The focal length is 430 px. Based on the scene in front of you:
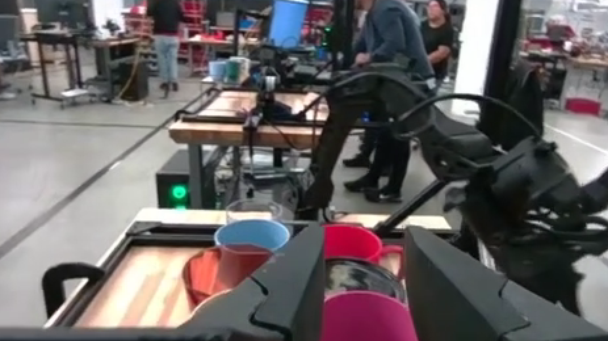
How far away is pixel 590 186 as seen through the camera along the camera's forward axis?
1.368ft

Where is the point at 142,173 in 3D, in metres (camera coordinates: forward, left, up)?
(3.669, 1.350, -0.028)

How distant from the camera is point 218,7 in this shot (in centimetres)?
553.2

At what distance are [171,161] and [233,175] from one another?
1.670 ft

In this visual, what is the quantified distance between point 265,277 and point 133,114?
5.869m

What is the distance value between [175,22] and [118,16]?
2.652 feet

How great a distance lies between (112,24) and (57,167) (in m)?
2.696

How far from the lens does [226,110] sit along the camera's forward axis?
2.204m

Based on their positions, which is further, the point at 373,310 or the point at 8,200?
the point at 8,200

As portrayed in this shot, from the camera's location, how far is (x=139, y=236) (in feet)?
3.003

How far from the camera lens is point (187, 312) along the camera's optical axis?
2.324 feet

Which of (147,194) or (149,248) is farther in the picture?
(147,194)

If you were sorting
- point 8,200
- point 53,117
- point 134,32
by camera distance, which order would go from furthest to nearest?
point 134,32 → point 53,117 → point 8,200

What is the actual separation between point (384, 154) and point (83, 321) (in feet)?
9.460

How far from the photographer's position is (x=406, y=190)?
138.51 inches

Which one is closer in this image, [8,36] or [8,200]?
[8,200]

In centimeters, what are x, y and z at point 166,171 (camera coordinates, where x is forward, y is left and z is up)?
(237.6, 74.7, -0.4)

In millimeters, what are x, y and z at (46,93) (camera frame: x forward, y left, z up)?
(5789, 3368, 1008)

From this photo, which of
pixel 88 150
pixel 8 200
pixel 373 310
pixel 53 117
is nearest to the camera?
pixel 373 310

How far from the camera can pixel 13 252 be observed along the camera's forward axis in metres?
2.484

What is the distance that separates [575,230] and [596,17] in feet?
20.173

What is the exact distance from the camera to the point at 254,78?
7.462 feet

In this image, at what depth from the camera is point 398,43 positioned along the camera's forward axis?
243.9 cm
